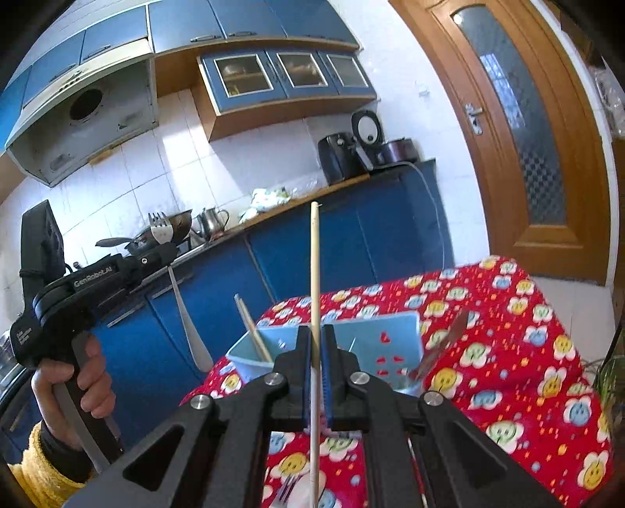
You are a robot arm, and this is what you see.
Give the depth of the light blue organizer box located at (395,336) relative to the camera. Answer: The distance from the camera to the light blue organizer box located at (395,336) is 20.9 cm.
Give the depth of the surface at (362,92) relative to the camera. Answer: The distance from the camera to the surface at (362,92) is 121.3 cm.
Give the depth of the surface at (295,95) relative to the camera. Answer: The distance from the camera to the surface at (295,95) is 99.4 cm.
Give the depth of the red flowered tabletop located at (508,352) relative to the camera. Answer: The distance from the camera to the red flowered tabletop located at (508,352) is 19.6 cm.
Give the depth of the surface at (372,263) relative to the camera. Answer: The distance from the camera to the surface at (372,263) is 106.8 cm.
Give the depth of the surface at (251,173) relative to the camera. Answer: The distance from the camera to the surface at (251,173) is 124.1 cm.
